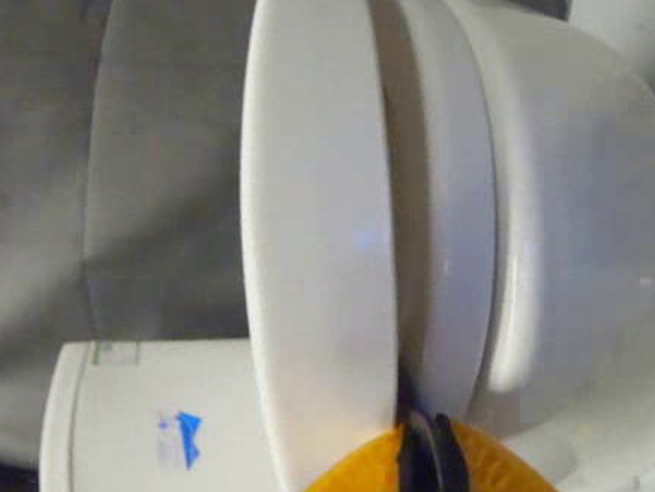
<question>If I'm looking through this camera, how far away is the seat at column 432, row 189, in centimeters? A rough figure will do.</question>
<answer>About 13 cm from the camera.</answer>
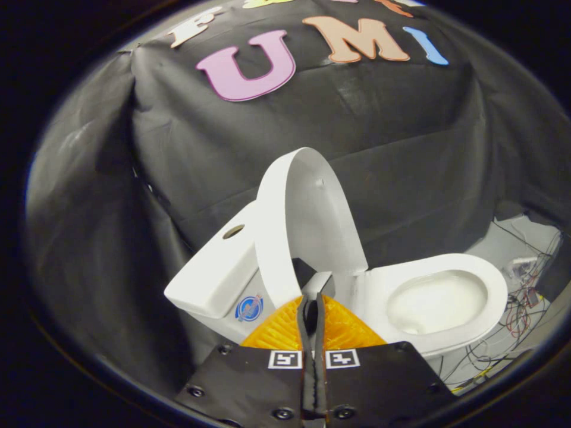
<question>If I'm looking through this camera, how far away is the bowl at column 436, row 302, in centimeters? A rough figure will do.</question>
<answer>About 36 cm from the camera.</answer>
